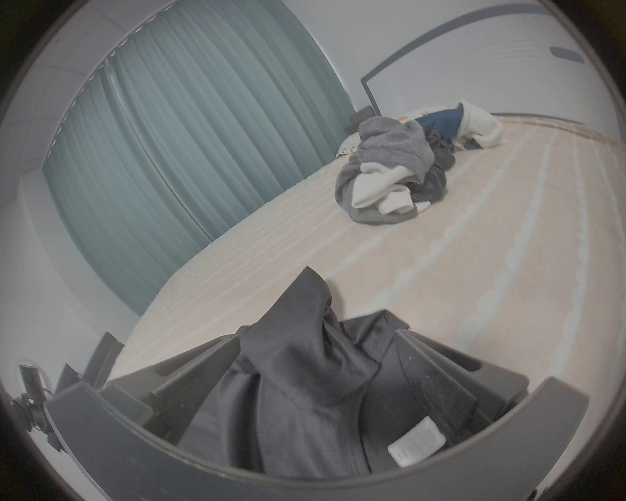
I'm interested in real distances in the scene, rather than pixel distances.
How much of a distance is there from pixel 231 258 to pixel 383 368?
1.688ft

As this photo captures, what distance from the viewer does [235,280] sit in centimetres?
35.6

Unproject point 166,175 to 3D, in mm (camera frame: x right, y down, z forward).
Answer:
(-1221, -628, 1063)

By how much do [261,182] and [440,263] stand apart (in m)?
1.405

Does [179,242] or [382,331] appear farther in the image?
[179,242]

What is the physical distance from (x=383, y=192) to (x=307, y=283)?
0.163m

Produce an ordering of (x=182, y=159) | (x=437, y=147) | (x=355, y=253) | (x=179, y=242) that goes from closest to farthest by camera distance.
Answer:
(x=355, y=253)
(x=437, y=147)
(x=182, y=159)
(x=179, y=242)

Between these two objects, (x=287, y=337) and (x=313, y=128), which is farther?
(x=313, y=128)

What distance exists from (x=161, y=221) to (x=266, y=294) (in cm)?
163.4

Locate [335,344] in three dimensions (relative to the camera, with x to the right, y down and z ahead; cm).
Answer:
(1.7, 7.1, 11.7)

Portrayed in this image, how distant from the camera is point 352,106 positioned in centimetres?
120.0

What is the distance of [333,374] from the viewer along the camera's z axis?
10.7cm

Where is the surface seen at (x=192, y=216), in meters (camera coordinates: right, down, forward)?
(-1.044, -0.300, 1.267)

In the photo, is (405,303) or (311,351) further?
(405,303)

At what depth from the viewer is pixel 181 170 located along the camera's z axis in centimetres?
108.8

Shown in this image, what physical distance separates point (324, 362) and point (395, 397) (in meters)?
0.055

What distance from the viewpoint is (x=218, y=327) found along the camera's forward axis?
24.7 cm

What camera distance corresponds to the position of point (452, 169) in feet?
0.852

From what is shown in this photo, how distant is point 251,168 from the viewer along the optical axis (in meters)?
1.239

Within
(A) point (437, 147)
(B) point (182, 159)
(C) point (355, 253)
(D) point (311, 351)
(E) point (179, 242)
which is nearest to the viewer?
(D) point (311, 351)

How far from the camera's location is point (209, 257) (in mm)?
737

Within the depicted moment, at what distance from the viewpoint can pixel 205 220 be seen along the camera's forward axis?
131.6 cm

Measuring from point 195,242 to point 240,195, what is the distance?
60.9 cm
